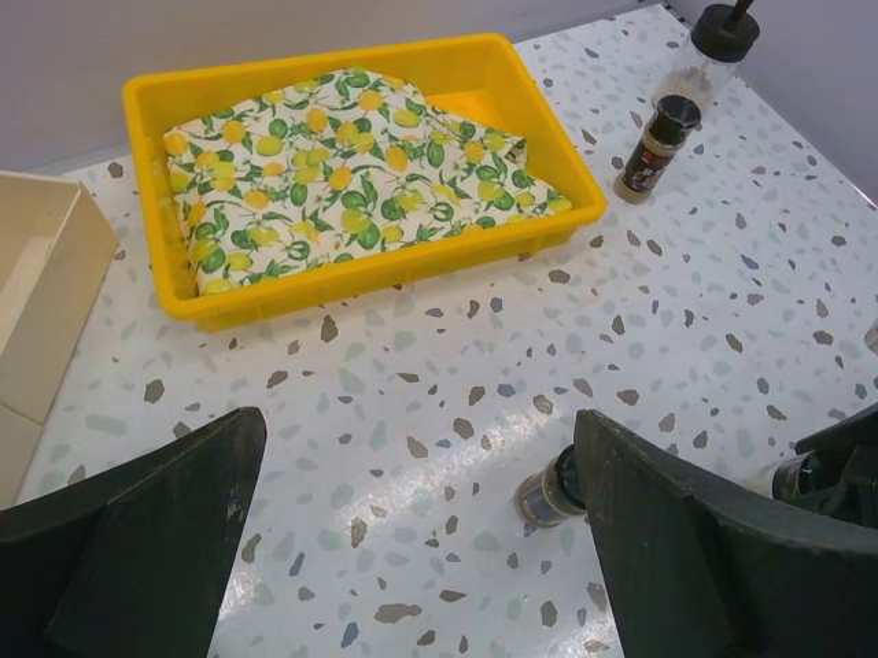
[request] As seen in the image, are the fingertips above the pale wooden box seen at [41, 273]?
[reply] No.
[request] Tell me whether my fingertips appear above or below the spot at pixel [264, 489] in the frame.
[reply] The fingertips appear above the spot at pixel [264, 489] in the frame.
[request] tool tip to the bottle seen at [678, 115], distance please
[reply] About 17.3 inches straight-line.
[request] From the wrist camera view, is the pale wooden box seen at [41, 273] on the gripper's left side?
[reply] yes
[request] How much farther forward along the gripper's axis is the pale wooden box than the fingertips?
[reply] Looks like 7.5 inches.
